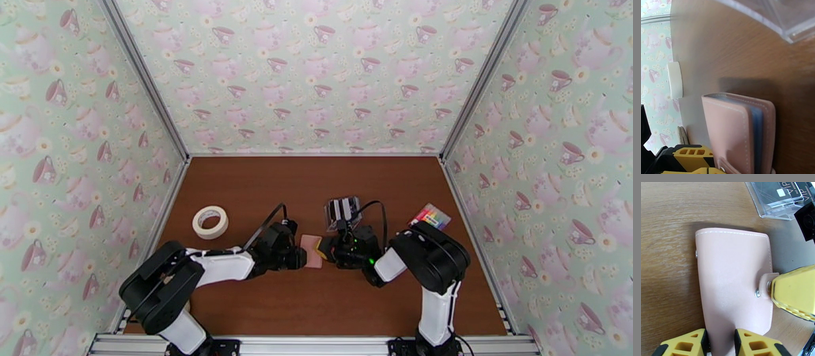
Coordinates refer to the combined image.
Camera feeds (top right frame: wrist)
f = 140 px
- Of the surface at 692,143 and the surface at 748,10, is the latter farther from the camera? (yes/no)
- No
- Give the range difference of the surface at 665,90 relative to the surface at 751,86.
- Something like 0.527 meters.
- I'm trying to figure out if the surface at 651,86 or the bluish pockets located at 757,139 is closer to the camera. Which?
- Closer: the bluish pockets located at 757,139
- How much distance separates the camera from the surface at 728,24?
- 0.106 meters or so.
